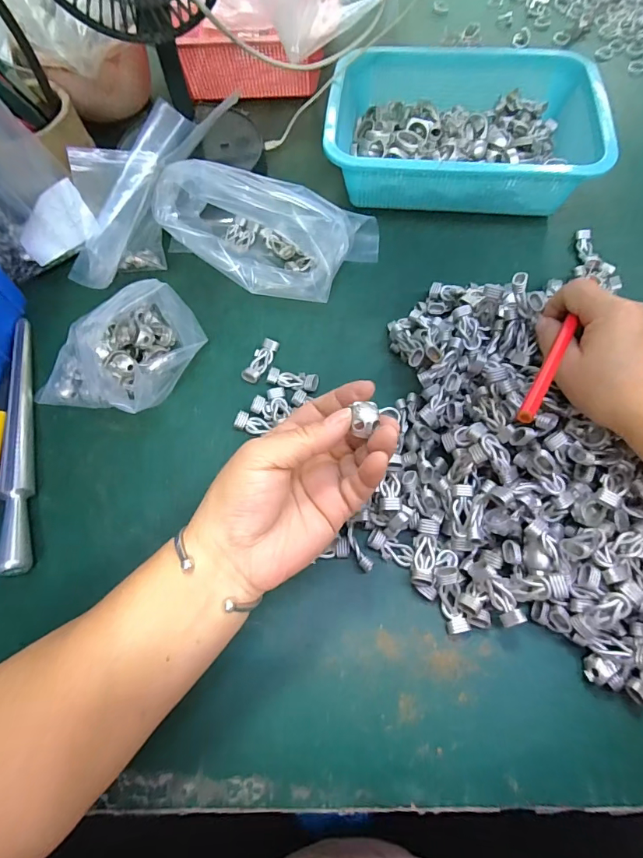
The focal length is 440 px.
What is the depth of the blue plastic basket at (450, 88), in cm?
47.2
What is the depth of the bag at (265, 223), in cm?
40.7
